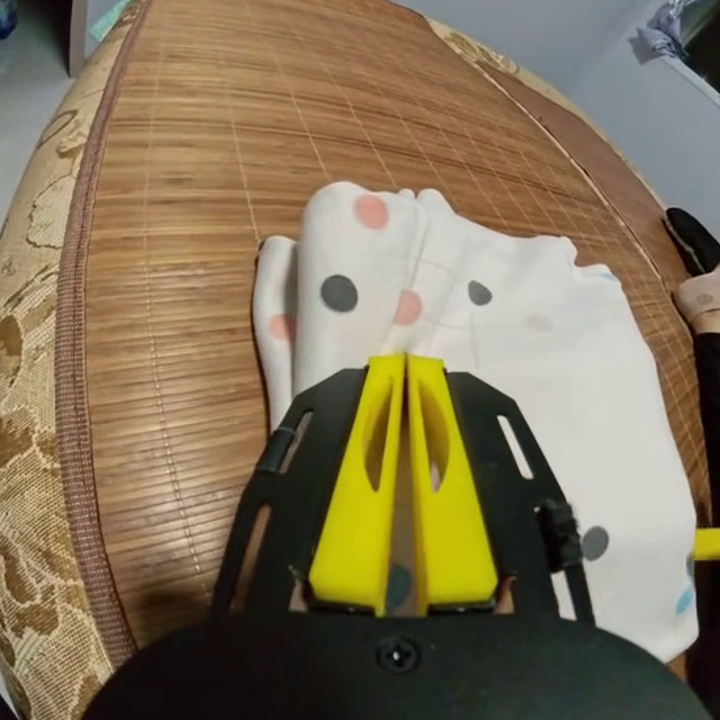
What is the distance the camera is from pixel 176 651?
0.045 m

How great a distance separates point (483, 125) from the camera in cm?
59.3

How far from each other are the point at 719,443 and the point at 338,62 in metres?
0.866

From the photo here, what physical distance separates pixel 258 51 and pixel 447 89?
0.399 m

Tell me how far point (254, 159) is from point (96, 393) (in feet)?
0.791

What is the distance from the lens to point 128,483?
6.11 inches

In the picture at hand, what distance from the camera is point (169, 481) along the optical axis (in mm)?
164

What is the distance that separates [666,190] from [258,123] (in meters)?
2.750

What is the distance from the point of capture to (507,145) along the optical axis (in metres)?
0.583

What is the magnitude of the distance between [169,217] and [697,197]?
9.325ft

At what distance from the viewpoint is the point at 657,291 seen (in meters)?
0.581

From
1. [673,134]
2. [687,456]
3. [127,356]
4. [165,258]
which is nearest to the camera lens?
[127,356]

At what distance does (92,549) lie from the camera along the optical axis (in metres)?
0.133

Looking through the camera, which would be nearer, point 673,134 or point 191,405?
point 191,405

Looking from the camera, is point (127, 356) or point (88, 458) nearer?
point (88, 458)

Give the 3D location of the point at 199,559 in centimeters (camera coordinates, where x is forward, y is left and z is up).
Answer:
(15.2, 7.8, -9.3)

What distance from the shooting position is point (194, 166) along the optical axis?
0.269 metres

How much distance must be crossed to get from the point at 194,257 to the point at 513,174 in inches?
20.27

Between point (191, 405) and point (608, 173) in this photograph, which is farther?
point (608, 173)

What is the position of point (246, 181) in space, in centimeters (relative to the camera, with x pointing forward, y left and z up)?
(28.3, 9.7, 14.8)

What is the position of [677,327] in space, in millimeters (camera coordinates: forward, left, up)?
(545, -607, 66)

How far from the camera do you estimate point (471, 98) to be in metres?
0.665

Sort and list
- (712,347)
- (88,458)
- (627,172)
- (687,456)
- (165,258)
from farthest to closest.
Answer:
1. (627,172)
2. (712,347)
3. (687,456)
4. (165,258)
5. (88,458)
